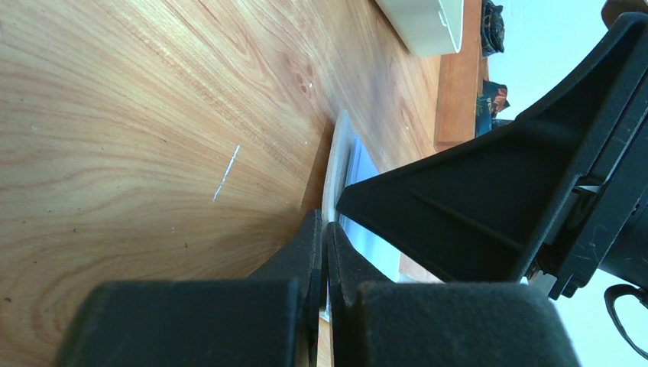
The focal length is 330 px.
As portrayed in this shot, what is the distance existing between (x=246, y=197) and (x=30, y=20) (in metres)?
0.075

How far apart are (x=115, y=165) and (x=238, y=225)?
0.156 ft

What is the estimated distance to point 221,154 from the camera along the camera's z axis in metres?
0.112

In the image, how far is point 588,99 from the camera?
10.5 centimetres

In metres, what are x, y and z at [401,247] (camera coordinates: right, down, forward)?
(0.030, 0.025, 0.137)

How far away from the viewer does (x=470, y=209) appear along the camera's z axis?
0.126 metres

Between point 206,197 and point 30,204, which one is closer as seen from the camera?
point 30,204

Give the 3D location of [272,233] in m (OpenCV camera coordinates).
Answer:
(-0.024, 0.020, 0.138)

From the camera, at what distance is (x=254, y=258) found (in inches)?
5.07

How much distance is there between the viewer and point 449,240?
0.129 m

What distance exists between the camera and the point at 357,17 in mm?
208

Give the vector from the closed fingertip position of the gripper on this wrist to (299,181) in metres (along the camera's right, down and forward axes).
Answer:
(-0.013, -0.021, 0.006)

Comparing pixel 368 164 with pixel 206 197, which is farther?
pixel 368 164

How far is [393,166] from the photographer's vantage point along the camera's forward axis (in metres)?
0.282

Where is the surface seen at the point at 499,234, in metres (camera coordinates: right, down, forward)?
(0.061, 0.017, 0.119)

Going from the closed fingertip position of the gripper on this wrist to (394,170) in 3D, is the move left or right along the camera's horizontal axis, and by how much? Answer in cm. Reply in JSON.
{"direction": "right", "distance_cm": 2.9}

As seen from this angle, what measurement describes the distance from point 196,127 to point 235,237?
0.041 meters

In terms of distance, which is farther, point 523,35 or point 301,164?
point 523,35

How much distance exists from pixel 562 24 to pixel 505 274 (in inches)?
27.96

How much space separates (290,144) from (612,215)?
12.7cm

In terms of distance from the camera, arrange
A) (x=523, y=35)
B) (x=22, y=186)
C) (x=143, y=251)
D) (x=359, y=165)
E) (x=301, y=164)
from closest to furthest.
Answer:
(x=22, y=186) → (x=143, y=251) → (x=301, y=164) → (x=359, y=165) → (x=523, y=35)

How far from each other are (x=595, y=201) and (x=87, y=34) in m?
0.168

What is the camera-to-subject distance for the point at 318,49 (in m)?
0.167

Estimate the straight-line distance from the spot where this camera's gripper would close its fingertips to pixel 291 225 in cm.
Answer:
1.7

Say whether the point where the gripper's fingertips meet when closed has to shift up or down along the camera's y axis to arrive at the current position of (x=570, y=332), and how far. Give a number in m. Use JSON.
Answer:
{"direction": "down", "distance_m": 0.278}

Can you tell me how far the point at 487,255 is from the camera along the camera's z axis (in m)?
0.122

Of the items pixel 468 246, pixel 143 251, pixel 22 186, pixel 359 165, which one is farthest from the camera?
pixel 359 165
